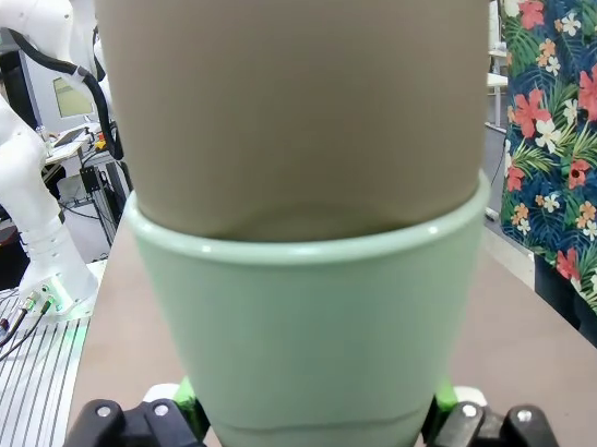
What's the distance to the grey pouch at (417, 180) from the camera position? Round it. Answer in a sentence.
I can't see the grey pouch here.
Find which of the spot at (84, 375) and the spot at (13, 76) lies farther from the camera. Answer in a sentence.
Between the spot at (84, 375) and the spot at (13, 76), the more distant from the lens is the spot at (13, 76).
How much distance separates the camera from the spot at (559, 334)? No need to be exact. Answer in a sentence.
The scene depth at the spot at (559, 334) is 381 millimetres.
Locate a brown cup with one point.
(291, 86)
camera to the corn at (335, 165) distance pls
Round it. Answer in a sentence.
I can't see the corn here.
